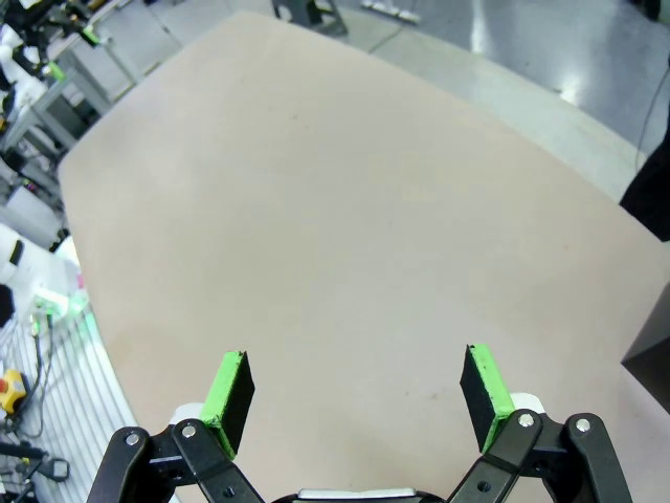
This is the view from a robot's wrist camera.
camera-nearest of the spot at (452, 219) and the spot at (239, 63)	the spot at (452, 219)
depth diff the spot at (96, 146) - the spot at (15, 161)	-82 cm
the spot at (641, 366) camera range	26 cm
